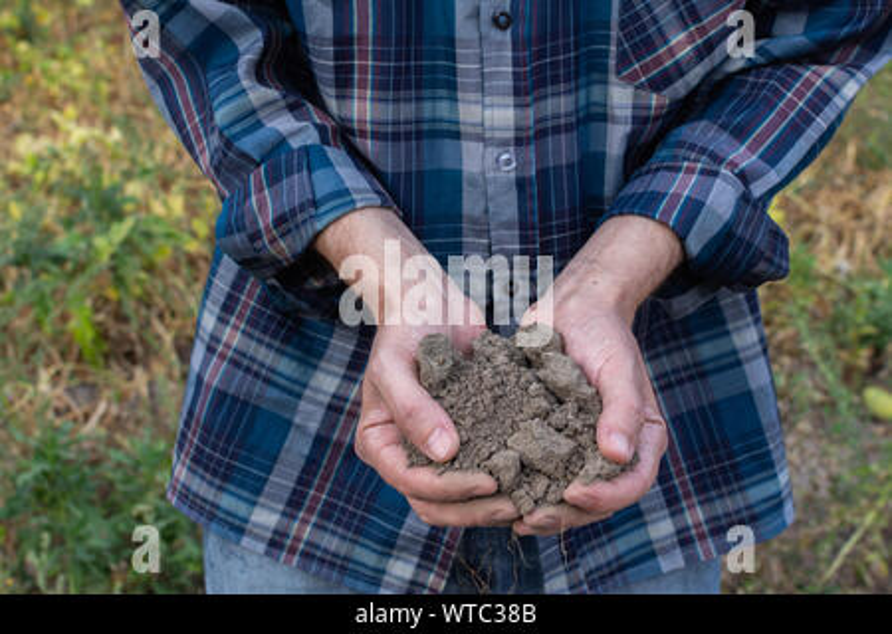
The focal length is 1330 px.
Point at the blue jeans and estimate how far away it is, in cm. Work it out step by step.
Location: (466, 573)
Opposite edges: (205, 569), (720, 573)
Size in pixels = sqrt((720 - 205)^2 + (573 - 569)^2) = 515 px
Actual size: about 38.0 cm
Depth = focal length * actual size / size in pixels = 1330 * 38.0 / 515 = 98.1 cm
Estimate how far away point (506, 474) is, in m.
0.803
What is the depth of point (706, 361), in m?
0.984
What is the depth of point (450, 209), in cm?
91.7
